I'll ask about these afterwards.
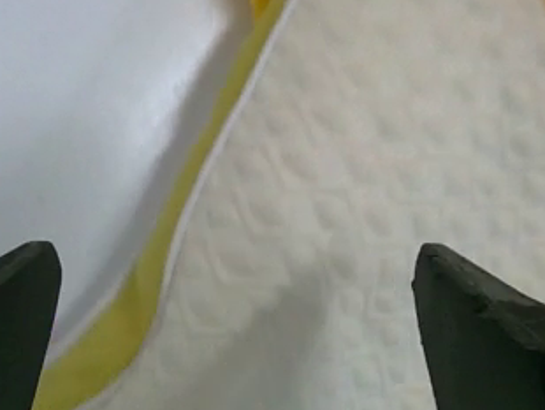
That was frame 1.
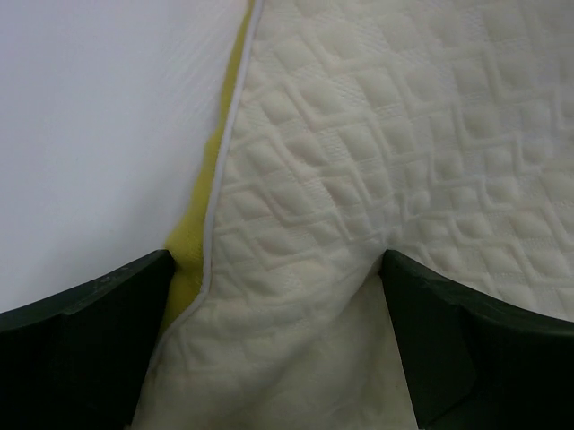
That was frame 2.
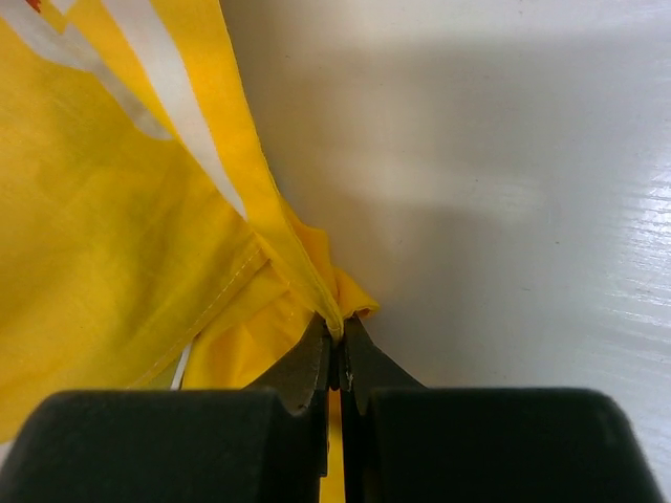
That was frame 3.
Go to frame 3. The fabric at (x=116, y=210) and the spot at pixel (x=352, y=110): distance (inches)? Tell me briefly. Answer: Just about 3.7 inches.
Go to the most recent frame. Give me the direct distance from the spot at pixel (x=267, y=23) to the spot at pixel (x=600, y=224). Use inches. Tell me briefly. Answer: ~5.1 inches
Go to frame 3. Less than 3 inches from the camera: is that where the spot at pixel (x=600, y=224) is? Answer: no
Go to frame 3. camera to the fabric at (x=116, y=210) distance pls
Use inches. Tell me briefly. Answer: 6.0 inches.
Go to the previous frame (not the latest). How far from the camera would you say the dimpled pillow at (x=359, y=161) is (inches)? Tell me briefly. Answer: Looks like 4.9 inches.
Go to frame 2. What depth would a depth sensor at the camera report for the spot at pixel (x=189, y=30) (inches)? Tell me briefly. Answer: Roughly 6.4 inches.
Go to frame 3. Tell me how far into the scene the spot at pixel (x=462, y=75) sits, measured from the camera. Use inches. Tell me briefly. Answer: 4.9 inches or so.
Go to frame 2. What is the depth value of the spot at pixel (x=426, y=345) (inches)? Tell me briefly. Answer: 4.0 inches, roughly.
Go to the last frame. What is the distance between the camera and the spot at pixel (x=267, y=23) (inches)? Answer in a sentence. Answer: It's about 5.9 inches away.
